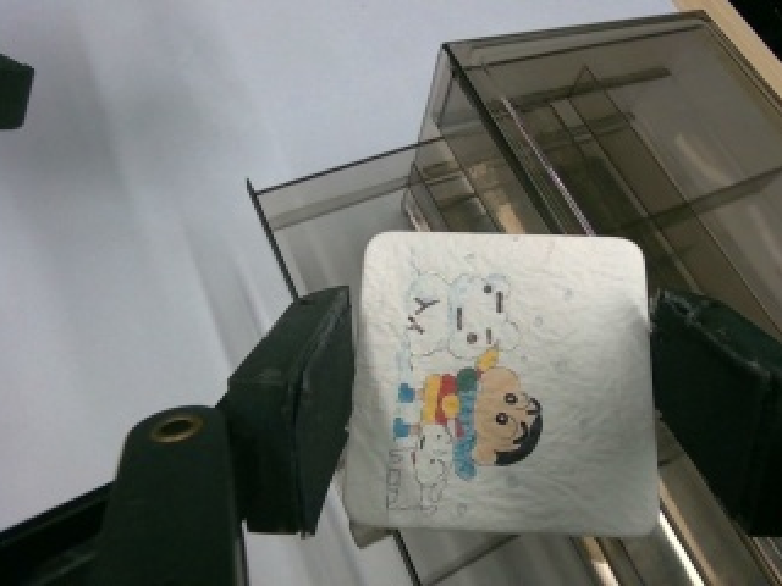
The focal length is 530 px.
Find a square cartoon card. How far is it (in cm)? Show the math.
Location: (502, 423)
Edges: (498, 531), (509, 236)
Apparent size = √((509 − 498)² + (531 − 236)²) = 295 px
Real size ≈ 4.8 cm
Depth = focal length × real size ÷ apparent size = 530 × 4.8 ÷ 295 = 8.6 cm
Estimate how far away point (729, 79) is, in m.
0.23
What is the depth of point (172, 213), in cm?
24.6
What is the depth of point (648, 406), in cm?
8.5
